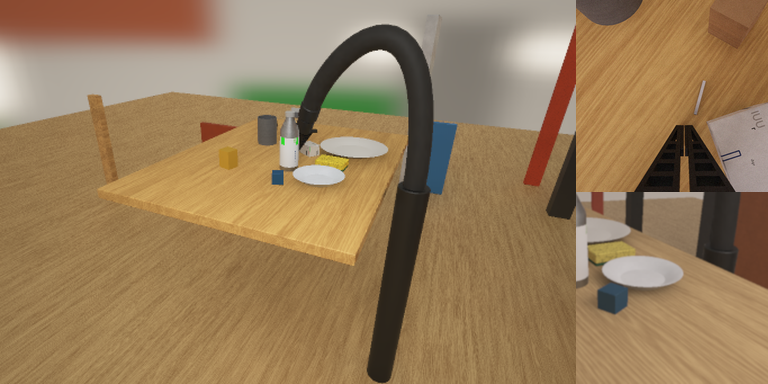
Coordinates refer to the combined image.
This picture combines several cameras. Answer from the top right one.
Measured from the camera, the cube at pixel column 734, row 19 is 10.1 centimetres away.
From the viewpoint of this photo, the surface at column 580, row 117 is 15.0 centimetres away.
The camera depth at the box at pixel column 760, row 151 is 8.0 centimetres.
The surface at column 740, row 132 sits 8.3 centimetres from the camera.
The surface at column 642, row 40 has a depth from the camera of 14.9 centimetres.
The image puts the surface at column 754, row 1 at a depth of 10.0 centimetres.
From where the picture was taken, the surface at column 726, row 158 is about 8.3 centimetres away.
By my estimate, the surface at column 580, row 53 is 16.1 centimetres from the camera.
